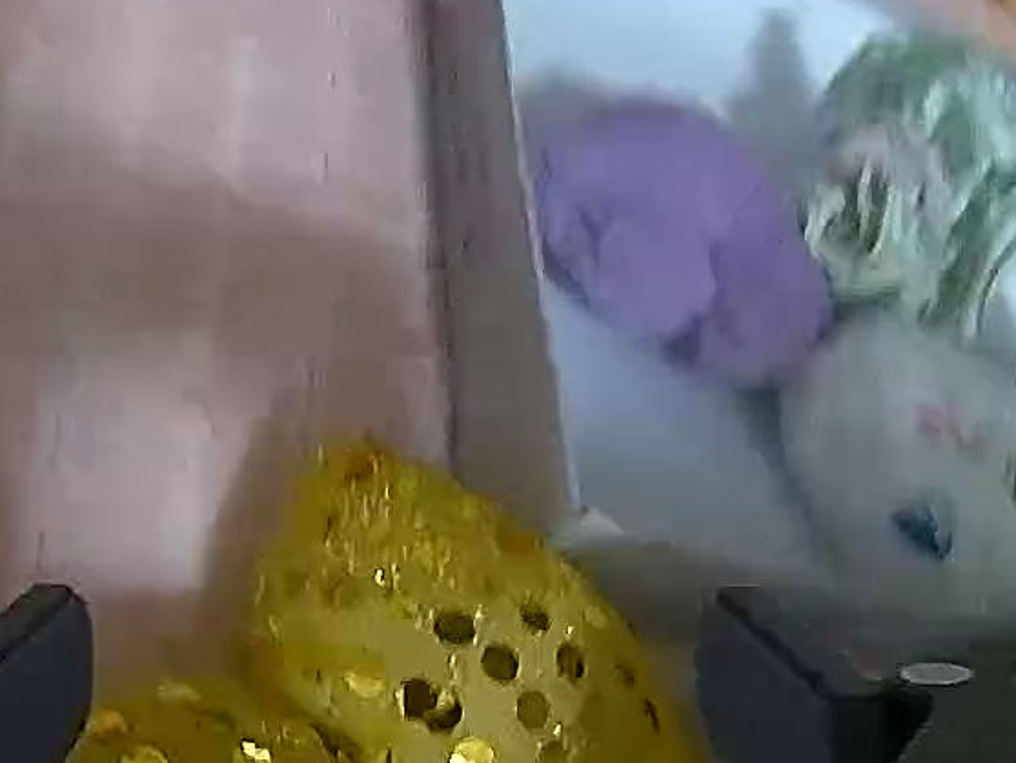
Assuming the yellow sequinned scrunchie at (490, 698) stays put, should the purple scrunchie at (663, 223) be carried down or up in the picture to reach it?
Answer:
Down.
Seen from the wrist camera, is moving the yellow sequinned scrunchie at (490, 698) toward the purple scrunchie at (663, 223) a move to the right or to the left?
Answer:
Right.
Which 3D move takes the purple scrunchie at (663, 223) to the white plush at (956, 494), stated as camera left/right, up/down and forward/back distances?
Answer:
6.4 cm to the right, 5.8 cm down, 1.2 cm back.
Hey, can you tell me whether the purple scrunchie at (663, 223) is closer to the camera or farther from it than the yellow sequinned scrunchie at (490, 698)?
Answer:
Farther.
